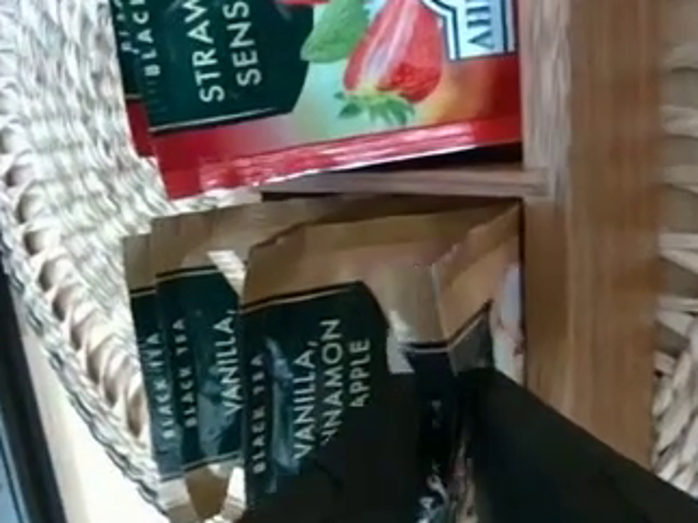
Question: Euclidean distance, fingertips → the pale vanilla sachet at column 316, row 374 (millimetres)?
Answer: 23 millimetres.

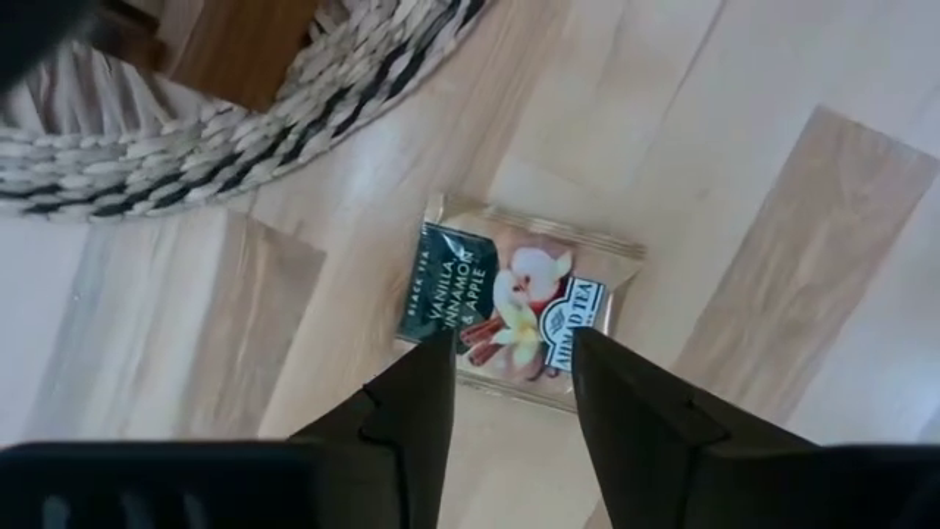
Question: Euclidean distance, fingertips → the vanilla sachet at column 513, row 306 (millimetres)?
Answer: 60 millimetres.

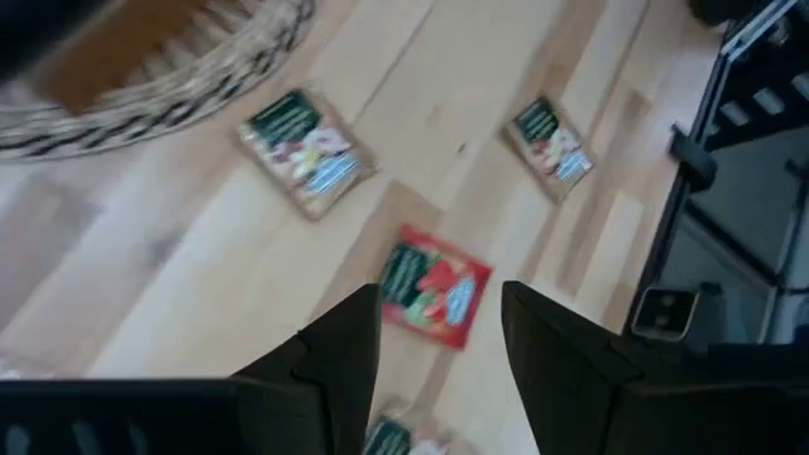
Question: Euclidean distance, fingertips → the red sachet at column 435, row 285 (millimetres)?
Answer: 178 millimetres.

